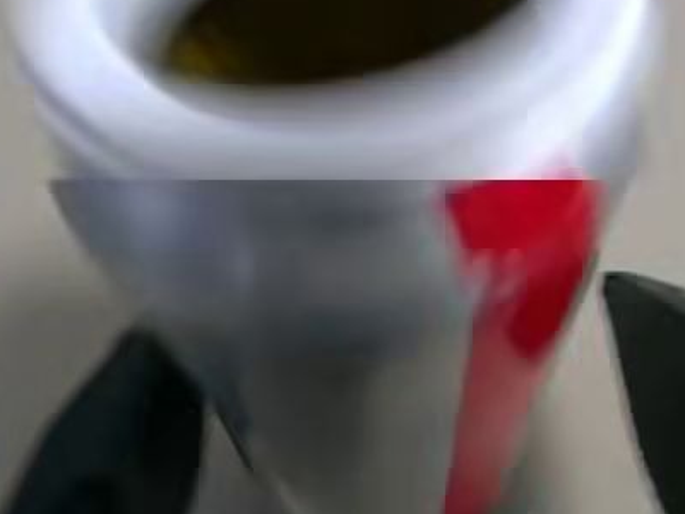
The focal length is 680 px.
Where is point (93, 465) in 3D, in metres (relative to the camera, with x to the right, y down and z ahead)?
(-0.029, 0.024, 0.078)

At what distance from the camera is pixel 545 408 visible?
160 mm

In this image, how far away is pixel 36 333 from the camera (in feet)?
0.61

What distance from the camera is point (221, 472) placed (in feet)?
0.53

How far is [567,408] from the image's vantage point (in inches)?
6.29

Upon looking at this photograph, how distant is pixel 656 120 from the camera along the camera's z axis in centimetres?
21.2

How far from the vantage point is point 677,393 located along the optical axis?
9.1 centimetres

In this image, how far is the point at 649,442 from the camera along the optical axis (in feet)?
0.33

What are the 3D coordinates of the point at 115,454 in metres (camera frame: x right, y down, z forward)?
(-0.027, 0.023, 0.080)

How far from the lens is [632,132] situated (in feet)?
0.69

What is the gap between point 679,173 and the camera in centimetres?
19.9

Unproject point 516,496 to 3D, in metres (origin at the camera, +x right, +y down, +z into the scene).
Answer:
(0.039, 0.054, 0.150)
